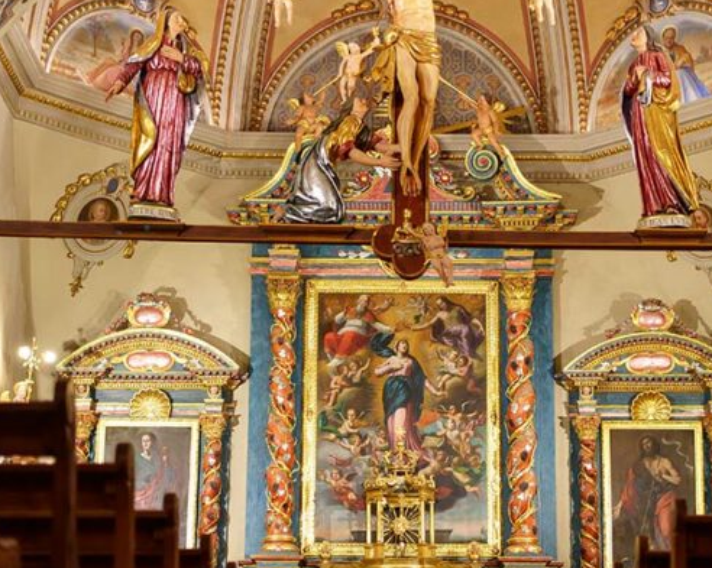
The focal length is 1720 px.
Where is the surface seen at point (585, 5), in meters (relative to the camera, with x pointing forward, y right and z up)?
(18.01, 2.41, 2.93)

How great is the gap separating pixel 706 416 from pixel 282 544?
4.26m

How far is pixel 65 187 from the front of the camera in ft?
55.6

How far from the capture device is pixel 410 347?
16940 millimetres

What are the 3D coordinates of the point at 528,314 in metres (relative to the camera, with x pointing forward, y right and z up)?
(16.88, 1.70, -0.30)

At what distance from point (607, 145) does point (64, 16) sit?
5.60 meters

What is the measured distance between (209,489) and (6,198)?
335 cm

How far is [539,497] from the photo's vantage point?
53.6 feet

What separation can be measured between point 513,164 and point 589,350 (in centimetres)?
202

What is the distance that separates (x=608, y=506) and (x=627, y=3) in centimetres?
532

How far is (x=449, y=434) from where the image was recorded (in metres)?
16.6

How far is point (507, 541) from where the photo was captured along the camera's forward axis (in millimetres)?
16150

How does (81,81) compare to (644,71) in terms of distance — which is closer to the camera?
(644,71)

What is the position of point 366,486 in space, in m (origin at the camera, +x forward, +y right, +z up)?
(16.05, 0.10, -1.89)

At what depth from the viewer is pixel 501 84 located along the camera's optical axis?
18369mm

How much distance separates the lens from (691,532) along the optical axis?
19.2 ft

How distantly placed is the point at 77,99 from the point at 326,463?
14.3 ft

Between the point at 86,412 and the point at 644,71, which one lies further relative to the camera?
the point at 86,412

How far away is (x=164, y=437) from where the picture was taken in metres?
16.6

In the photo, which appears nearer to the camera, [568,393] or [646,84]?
[646,84]

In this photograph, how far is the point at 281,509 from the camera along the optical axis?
16168 millimetres
